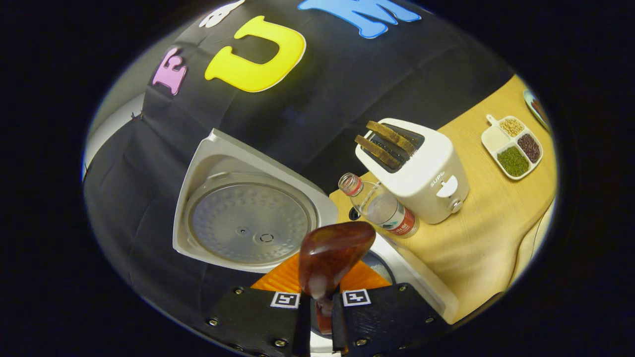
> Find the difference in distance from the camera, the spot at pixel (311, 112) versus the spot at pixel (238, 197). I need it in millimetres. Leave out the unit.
292
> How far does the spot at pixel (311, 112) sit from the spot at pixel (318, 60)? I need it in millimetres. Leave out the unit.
197
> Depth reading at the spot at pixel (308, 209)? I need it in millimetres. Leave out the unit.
216
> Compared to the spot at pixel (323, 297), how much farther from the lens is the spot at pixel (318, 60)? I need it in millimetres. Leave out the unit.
254
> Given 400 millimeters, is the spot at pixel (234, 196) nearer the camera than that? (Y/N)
Y
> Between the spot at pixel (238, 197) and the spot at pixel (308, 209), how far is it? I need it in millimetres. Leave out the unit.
95
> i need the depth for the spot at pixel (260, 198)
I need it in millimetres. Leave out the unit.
181
